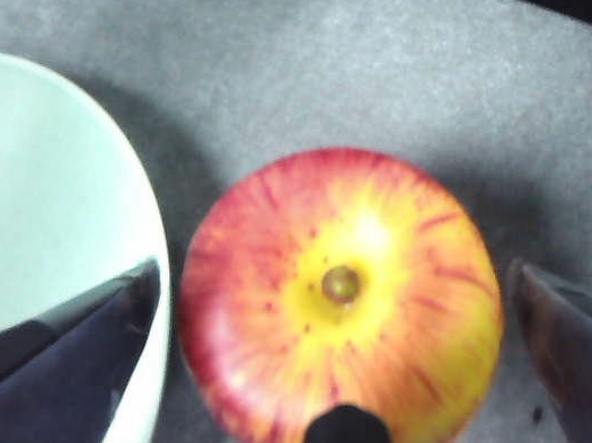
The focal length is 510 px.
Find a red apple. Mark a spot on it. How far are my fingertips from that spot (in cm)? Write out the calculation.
Where the fingertips would meet: pixel (337, 274), depth ≈ 13.4 cm
Red apple: pixel (420, 245), depth ≈ 9.7 cm
Forward = object depth − fingertip depth = 9.7 − 13.4 = -3.7 cm
Right of the fingertips ≈ 1.6 cm
Down from the fingertips ≈ -1.3 cm
Distance = √(forward² + right² + down²) = √((-3.7)² + 1.6² + (-1.3)²) = 4.2 cm
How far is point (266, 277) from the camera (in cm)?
9.9
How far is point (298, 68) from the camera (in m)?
0.189
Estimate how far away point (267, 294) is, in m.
0.098
